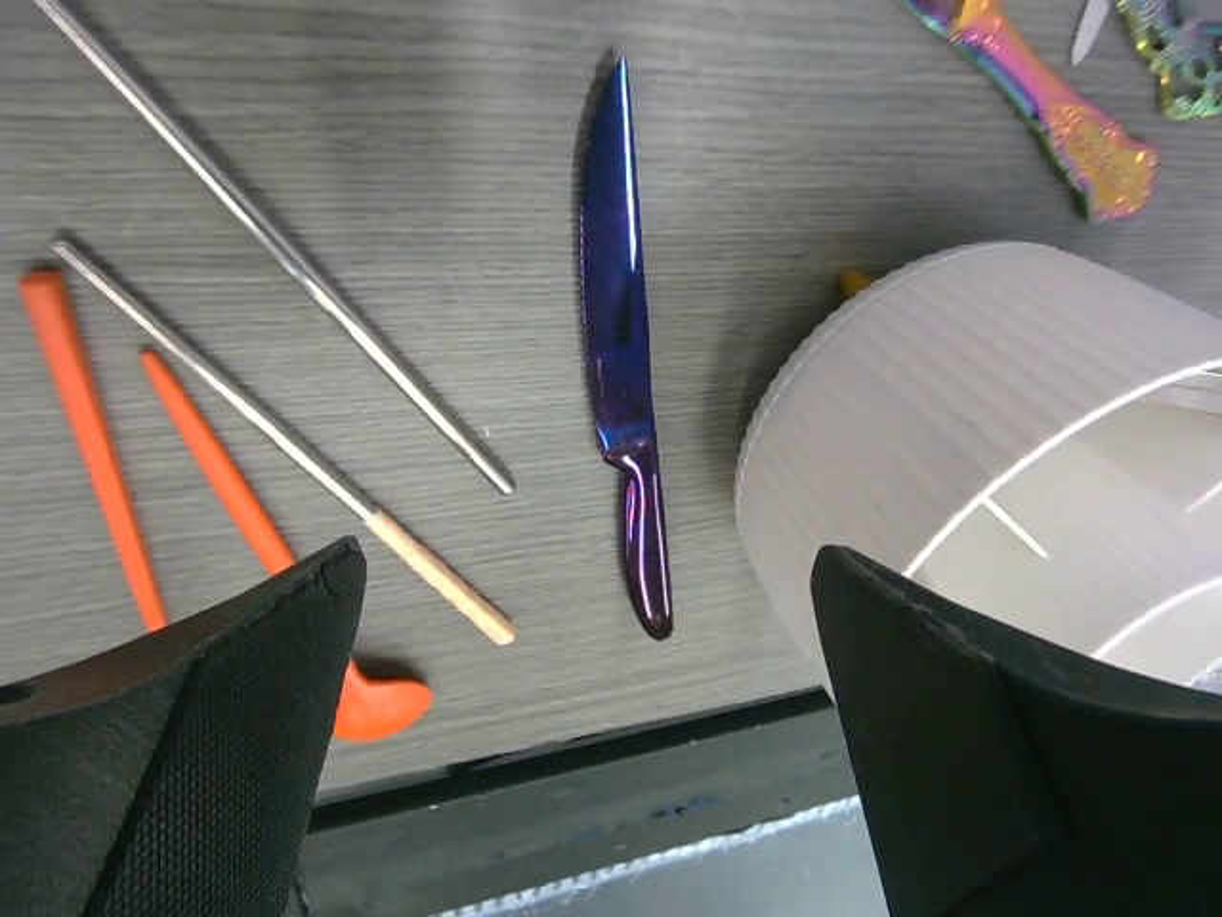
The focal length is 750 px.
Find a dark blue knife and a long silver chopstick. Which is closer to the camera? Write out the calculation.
Dark blue knife: at (613, 253), depth: about 20.1 cm
Long silver chopstick: at (430, 568), depth: about 24.6 cm
Depths: 20.1 < 24.6
Closer: dark blue knife
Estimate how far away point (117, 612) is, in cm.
22.3
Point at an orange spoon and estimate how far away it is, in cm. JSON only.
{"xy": [375, 707], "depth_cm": 26.8}
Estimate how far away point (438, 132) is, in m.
0.17
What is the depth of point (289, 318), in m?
0.19
